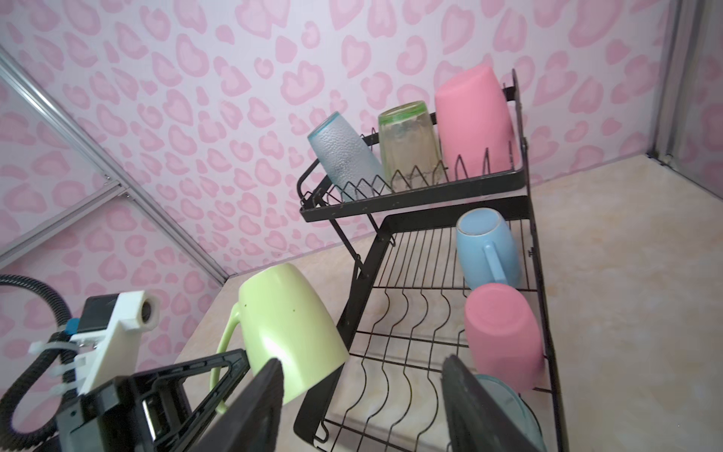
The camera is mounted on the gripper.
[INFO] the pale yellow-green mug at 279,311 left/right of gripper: left
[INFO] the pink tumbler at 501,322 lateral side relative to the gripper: right
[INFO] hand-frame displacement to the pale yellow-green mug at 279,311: 6.9 cm to the left; 7.0 cm down; 10.1 cm forward
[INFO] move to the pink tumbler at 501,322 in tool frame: 13.7 cm to the right; 10.0 cm down; 12.1 cm forward
